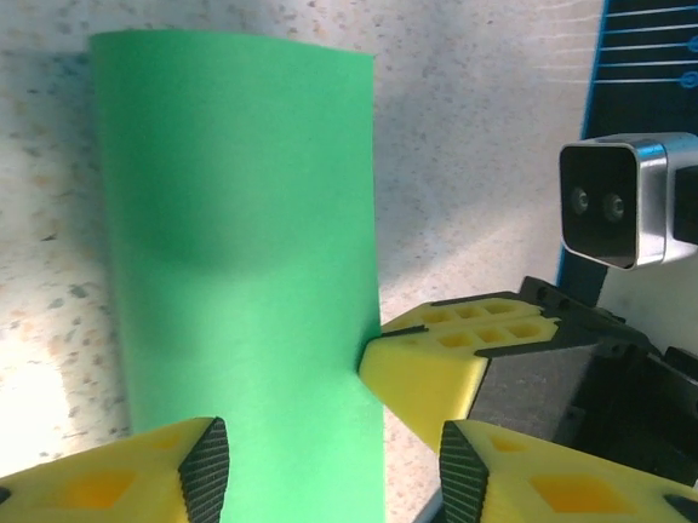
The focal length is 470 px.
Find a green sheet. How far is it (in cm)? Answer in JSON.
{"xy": [236, 136], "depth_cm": 11.0}
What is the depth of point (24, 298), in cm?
11.3
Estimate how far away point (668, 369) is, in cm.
14.4
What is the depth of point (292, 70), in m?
0.114
